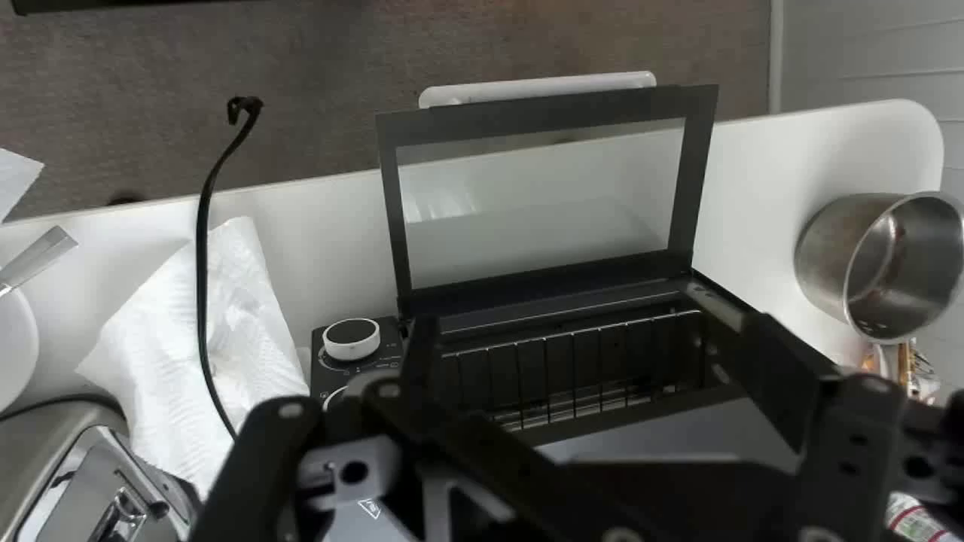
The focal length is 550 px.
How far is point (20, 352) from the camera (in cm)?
41.6
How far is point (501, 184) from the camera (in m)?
0.459
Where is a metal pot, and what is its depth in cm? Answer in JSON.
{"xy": [878, 258], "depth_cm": 60.8}
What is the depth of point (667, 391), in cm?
53.1
